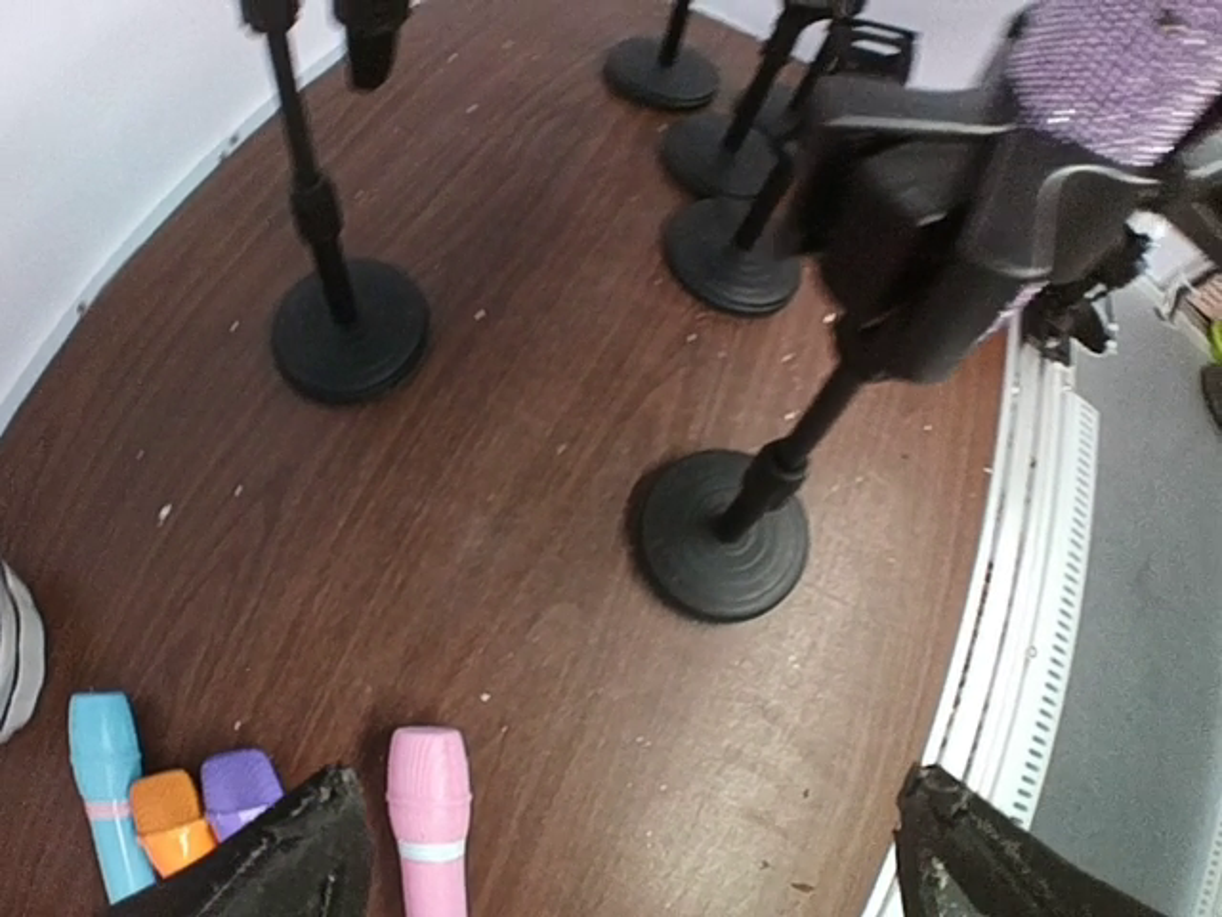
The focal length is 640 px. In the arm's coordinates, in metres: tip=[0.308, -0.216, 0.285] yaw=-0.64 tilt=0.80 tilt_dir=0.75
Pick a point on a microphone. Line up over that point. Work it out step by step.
Microphone: at (426, 774)
Spot straight below the gripper: (547, 737)
Gap right in the image ≈ -0.064 m
Gap up in the image ≈ -0.021 m
Image right, in the arm's axes = (cos(yaw), sin(yaw)) = (cos(-0.64), sin(-0.64)) = (0.802, -0.597)
Image up, in the arm's axes = (-sin(yaw), cos(yaw)) = (0.597, 0.802)
Move = gap right × image right + gap up × image up = -0.064 × (0.802, -0.597) + (-0.021) × (0.597, 0.802) = (-0.064, 0.021) m
Goal = tip + move = (0.308, -0.216) + (-0.064, 0.021) = (0.244, -0.195) m
Length of the move = √((-0.064)² + 0.021²) = 0.067 m
Lined up before the move (within 0.02 m)? 0.067 ≥ 0.02, so no
